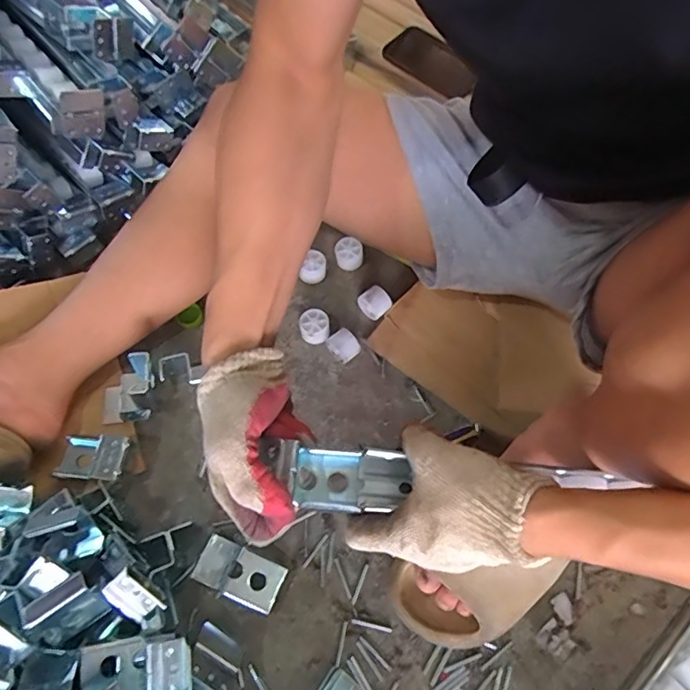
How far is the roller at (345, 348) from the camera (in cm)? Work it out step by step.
Endpoints: (333, 334), (355, 358)
Physical span ≈ 3.7 cm
Span in the image = √((355 - 333)² + (358 - 334)²) = 33 px
Focal length ≈ 530 px
Distance from the camera = focal length × physical span / span in the image = 530 × 3.7 / 33 = 59.4 cm
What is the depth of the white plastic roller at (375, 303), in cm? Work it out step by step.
Endpoints: (362, 313), (387, 292)
Physical span ≈ 3.8 cm
Span in the image = √((387 - 362)² + (313 - 292)²) = 33 px
Distance from the camera = focal length × physical span / span in the image = 530 × 3.8 / 33 = 61.0 cm
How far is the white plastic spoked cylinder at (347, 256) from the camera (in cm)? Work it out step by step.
Endpoints: (348, 236), (348, 271)
Physical span ≈ 4.5 cm
Span in the image = 271 - 236 = 35 px
Distance from the camera = focal length × physical span / span in the image = 530 × 4.5 / 35 = 68.1 cm
